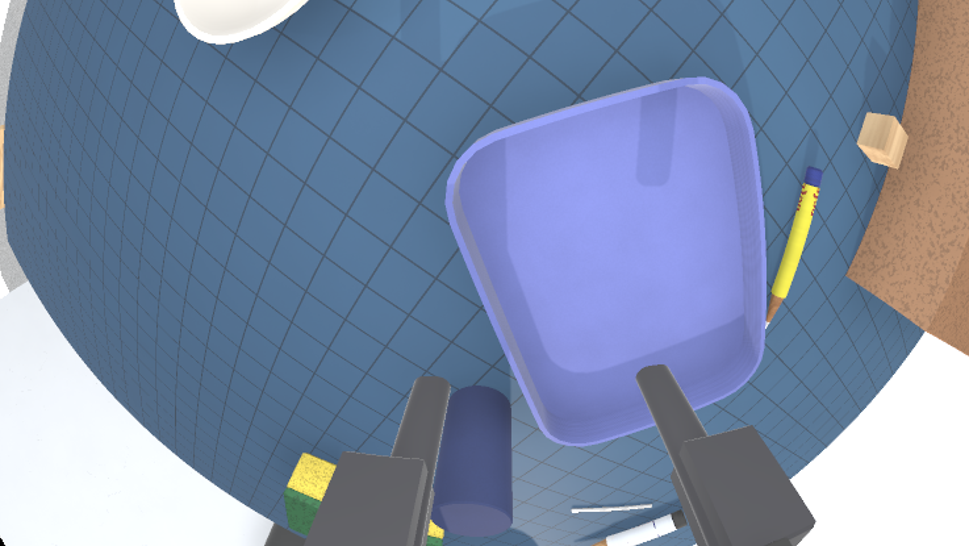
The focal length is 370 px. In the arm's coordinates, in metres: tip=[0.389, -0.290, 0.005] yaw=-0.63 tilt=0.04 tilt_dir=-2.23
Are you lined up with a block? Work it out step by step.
Block: pixel (882, 140)
Going straight down, the gripper lands at: (538, 334)
Error right in the picture ≈ 0.170 m
Error up in the picture ≈ 0.093 m
Picture right, in the arm's axes = (cos(yaw), sin(yaw)) = (cos(-0.63), sin(-0.63)) = (0.808, -0.589)
Picture up, in the arm's axes = (-sin(yaw), cos(yaw)) = (0.589, 0.808)
Move = error right × picture right + error up × picture up = 0.170 × (0.808, -0.589) + 0.093 × (0.589, 0.808) = (0.192, -0.025) m
Target = tip + move = (0.389, -0.290) + (0.192, -0.025) = (0.581, -0.315) m
Distance to move = √(0.192² + (-0.025)²) = 0.194 m
Lined up (within 0.02 m)? 0.194 ≥ 0.02, so no
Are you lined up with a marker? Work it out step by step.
Marker: pixel (642, 533)
Going straight down, the gripper lands at: (538, 334)
Error right in the picture ≈ 0.085 m
Error up in the picture ≈ -0.207 m
Picture right, in the arm's axes = (cos(yaw), sin(yaw)) = (cos(-0.63), sin(-0.63)) = (0.808, -0.589)
Picture up, in the arm's axes = (-sin(yaw), cos(yaw)) = (0.589, 0.808)
Move = error right × picture right + error up × picture up = 0.085 × (0.808, -0.589) + (-0.207) × (0.589, 0.808) = (-0.053, -0.217) m
Target = tip + move = (0.389, -0.290) + (-0.053, -0.217) = (0.336, -0.507) m
Distance to move = √((-0.053)² + (-0.217)²) = 0.223 m
Lined up (within 0.02 m)? 0.223 ≥ 0.02, so no
